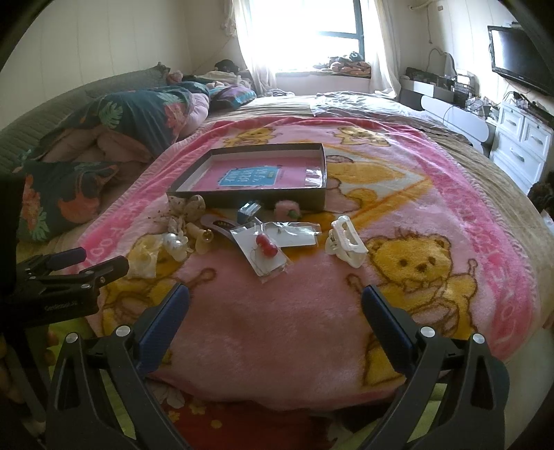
Is the spot at pixel (315, 63) or is the box at (248, 196) the farther one from the camera?
The spot at pixel (315, 63).
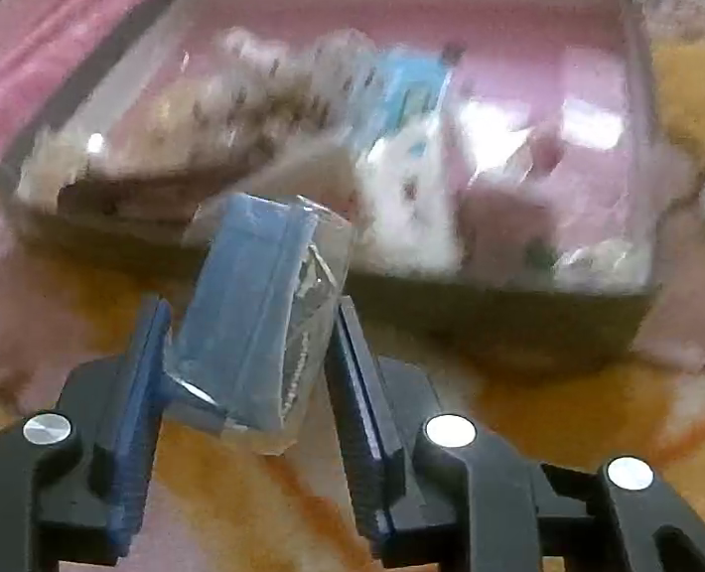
Is the blue packet at (243, 315) or is the spot at pixel (79, 107) the farther one from the camera?
The spot at pixel (79, 107).
